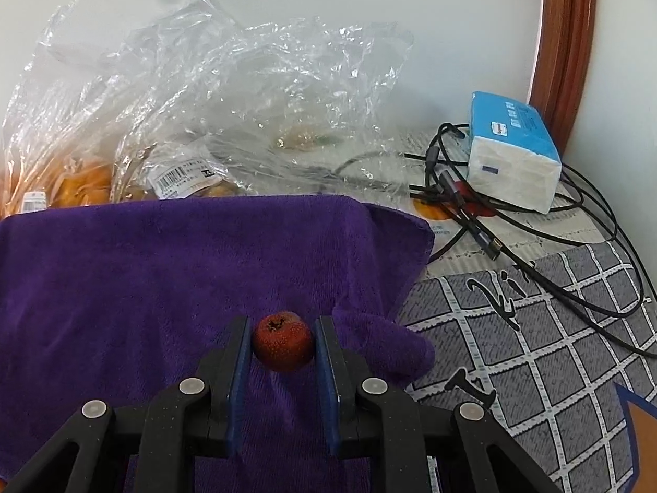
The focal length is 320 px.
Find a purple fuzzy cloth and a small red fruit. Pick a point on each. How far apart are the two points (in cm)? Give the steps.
Purple fuzzy cloth: at (107, 303), depth ≈ 19.9 cm
Small red fruit: at (283, 343), depth ≈ 10.7 cm
Difference across the image ≈ 12.4 cm
Depth difference = 19.9 - 10.7 = 9.2 cm
Straight-line distance = √(difference across the image² + depth difference²) = √(12.4² + 9.2²) = 15.4 cm
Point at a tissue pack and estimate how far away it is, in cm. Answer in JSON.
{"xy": [515, 162], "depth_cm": 21.1}
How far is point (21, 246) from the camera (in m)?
0.228
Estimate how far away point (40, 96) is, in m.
0.237
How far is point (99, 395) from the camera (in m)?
0.152
